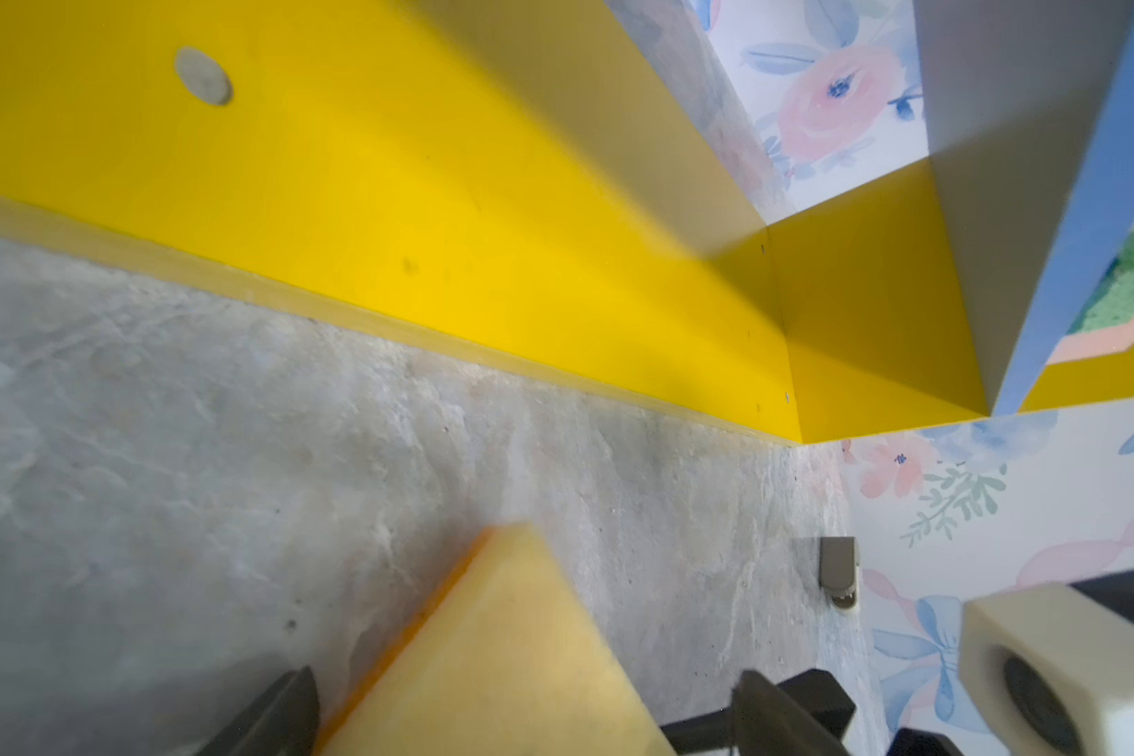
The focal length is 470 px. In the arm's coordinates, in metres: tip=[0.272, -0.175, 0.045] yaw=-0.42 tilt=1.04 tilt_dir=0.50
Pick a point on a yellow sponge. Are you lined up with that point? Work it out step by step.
Yellow sponge: pixel (498, 732)
Going straight down, the gripper lands at: (472, 690)
Gap right in the image ≈ 0.008 m
Gap up in the image ≈ -0.008 m
Image right, in the arm's axes = (cos(yaw), sin(yaw)) = (cos(-0.42), sin(-0.42)) = (0.913, -0.408)
Image up, in the arm's axes = (-sin(yaw), cos(yaw)) = (0.408, 0.913)
Move = gap right * image right + gap up * image up = 0.008 * (0.913, -0.408) + (-0.008) * (0.408, 0.913) = (0.004, -0.011) m
Goal = tip + move = (0.272, -0.175) + (0.004, -0.011) = (0.276, -0.186) m
Distance to move = sqrt(0.004^2 + (-0.011)^2) = 0.012 m
Lined up (within 0.02 m)? 0.012 < 0.02, so yes
